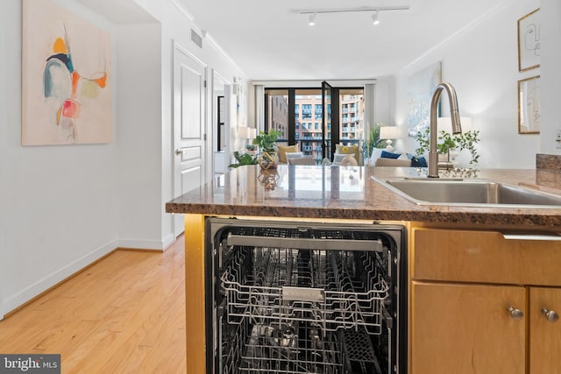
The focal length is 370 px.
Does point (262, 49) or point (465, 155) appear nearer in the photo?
point (465, 155)

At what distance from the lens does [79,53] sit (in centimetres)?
282

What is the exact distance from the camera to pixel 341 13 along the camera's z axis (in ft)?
13.4

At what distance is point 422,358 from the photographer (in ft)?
2.85

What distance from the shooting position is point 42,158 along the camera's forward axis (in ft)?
8.20

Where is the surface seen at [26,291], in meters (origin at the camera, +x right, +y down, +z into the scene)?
(-1.61, 0.66, 2.35)

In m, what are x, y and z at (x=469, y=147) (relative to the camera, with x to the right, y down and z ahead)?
(2.23, -0.46, 4.37)

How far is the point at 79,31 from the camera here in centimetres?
279

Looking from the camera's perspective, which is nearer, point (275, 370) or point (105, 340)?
point (275, 370)

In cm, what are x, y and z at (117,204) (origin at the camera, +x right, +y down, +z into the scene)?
(-154, 17, 352)

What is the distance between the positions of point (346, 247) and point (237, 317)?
1.44 feet

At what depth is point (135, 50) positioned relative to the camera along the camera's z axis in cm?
339

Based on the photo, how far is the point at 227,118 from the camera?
6559 millimetres

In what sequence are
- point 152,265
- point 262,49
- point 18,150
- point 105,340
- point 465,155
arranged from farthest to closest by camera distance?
1. point 262,49
2. point 465,155
3. point 152,265
4. point 18,150
5. point 105,340

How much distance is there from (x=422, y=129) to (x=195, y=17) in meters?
3.94

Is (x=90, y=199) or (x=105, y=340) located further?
(x=90, y=199)

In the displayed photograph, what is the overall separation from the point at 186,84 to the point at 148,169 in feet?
3.67

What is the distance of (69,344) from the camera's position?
1.86 m

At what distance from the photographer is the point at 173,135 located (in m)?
3.69

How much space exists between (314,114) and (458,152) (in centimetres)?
436

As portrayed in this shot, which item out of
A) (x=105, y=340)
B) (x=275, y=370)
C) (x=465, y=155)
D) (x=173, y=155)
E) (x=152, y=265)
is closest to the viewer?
(x=275, y=370)

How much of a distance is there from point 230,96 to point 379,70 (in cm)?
296

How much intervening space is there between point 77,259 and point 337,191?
101 inches
